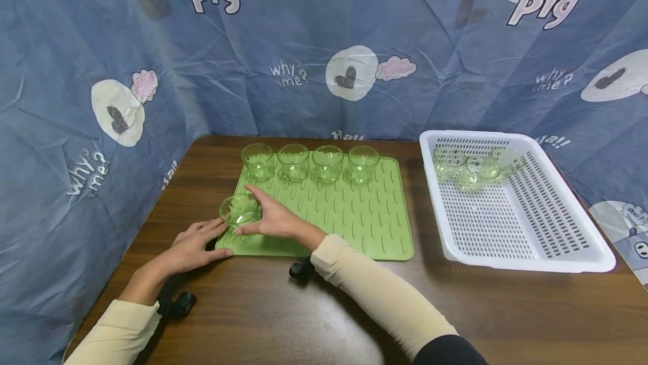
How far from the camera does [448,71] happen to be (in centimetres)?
55.5

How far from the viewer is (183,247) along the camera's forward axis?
0.422 metres

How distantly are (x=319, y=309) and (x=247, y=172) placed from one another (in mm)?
386

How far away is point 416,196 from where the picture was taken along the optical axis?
0.582m

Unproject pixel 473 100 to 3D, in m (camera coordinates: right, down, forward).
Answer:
(0.341, -0.220, 0.593)

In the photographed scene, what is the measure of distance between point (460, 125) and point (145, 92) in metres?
0.753

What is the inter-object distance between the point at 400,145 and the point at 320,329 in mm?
540

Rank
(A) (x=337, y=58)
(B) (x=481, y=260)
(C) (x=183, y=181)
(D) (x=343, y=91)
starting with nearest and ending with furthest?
(B) (x=481, y=260) < (A) (x=337, y=58) < (D) (x=343, y=91) < (C) (x=183, y=181)

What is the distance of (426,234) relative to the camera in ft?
1.709

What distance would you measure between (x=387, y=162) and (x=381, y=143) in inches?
3.61

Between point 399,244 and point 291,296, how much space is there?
0.237m

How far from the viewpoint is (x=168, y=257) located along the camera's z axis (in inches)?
15.59

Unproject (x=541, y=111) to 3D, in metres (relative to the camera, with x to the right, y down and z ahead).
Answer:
(0.519, -0.195, 0.608)

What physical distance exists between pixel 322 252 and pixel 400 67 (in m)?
0.474

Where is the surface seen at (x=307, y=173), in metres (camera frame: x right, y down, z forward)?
(-0.064, -0.025, 0.617)

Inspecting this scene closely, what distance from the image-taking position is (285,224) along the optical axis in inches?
16.41

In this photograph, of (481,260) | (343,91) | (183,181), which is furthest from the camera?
(183,181)

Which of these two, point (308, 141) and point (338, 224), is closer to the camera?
point (338, 224)

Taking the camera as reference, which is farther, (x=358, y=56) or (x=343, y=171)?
(x=343, y=171)

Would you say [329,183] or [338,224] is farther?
[329,183]

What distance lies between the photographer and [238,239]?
1.661ft

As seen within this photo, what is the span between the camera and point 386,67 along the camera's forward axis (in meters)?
0.551

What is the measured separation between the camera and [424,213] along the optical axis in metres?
0.552
